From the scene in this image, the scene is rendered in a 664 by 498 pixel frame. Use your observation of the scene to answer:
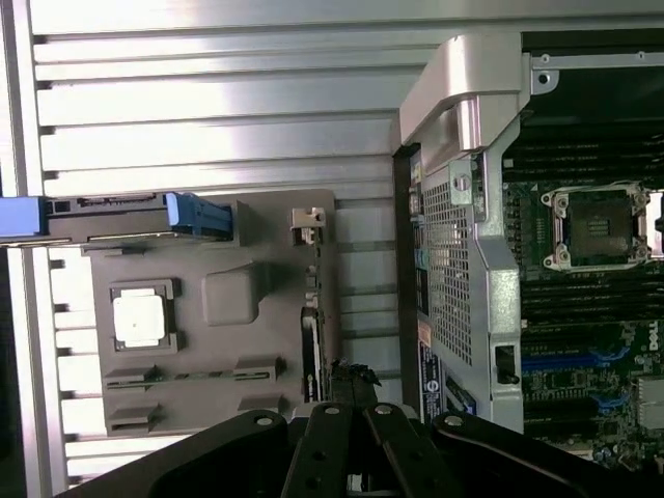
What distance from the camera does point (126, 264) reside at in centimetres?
35.9

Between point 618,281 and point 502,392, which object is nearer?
point 502,392

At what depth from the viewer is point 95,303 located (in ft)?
1.181

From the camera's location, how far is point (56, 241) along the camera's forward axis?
8.45 inches

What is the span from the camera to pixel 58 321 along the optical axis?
0.367 meters

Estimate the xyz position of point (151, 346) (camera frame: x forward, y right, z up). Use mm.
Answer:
(352, -155, -80)

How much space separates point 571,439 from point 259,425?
37.3 centimetres

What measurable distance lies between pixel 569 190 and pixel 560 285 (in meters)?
0.085

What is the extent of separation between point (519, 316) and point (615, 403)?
23.3 centimetres

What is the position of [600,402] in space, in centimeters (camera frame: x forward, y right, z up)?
(35.7, 23.8, -13.1)

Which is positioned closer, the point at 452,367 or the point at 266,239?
the point at 452,367

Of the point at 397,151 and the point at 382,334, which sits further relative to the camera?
the point at 382,334

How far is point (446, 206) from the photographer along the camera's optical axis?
0.871 feet

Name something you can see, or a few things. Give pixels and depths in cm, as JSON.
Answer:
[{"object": "gpu", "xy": [309, 354], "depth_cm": 29.4}]

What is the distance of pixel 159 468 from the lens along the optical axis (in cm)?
8.0

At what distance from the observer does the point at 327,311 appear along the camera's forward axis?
365 mm

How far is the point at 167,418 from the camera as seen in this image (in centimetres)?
36.3

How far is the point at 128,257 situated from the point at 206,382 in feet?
0.428
